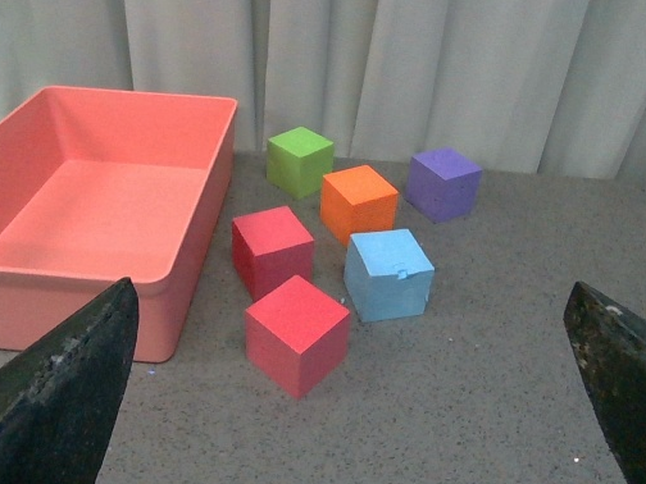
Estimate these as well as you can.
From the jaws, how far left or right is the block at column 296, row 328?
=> About 1.1cm to the left, I think.
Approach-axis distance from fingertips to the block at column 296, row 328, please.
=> Around 20.5cm to go.
